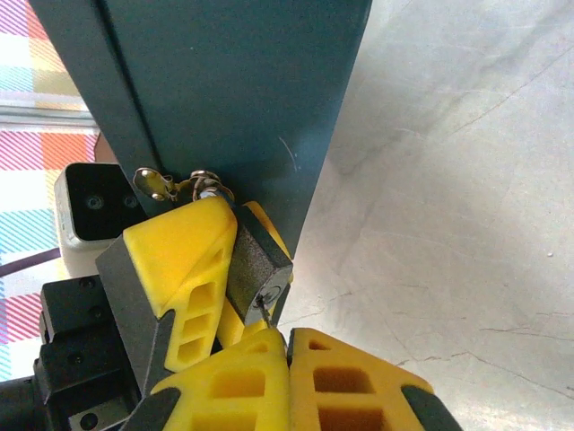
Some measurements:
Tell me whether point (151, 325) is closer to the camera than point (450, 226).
yes
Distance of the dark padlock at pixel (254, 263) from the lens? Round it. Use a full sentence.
Judging by eye, the dark padlock at pixel (254, 263) is 11 centimetres from the camera.
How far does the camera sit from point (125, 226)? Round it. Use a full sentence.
The z-distance from the camera to point (125, 226) is 18 centimetres.
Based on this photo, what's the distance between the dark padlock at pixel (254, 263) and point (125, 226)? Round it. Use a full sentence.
The distance from the dark padlock at pixel (254, 263) to point (125, 226) is 10 centimetres.
